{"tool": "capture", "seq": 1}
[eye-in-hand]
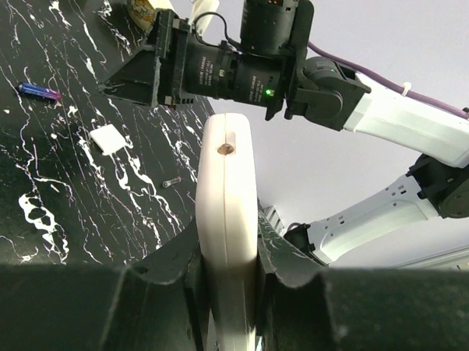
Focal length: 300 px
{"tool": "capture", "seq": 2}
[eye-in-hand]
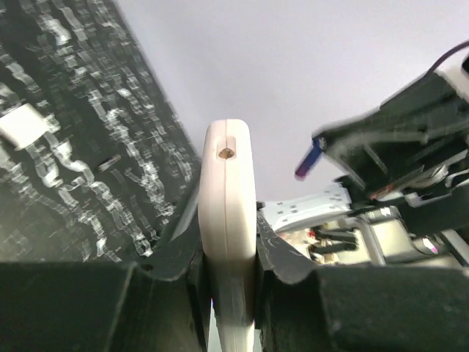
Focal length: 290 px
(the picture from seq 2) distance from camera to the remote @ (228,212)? Looks like 78 millimetres.
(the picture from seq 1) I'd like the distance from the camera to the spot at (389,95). Maybe 337 millimetres.
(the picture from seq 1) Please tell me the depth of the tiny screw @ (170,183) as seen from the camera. 493 millimetres or so.
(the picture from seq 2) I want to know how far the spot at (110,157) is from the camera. The spot at (110,157) sits about 438 millimetres away.
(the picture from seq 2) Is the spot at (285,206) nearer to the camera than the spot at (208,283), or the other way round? The spot at (208,283), I think.
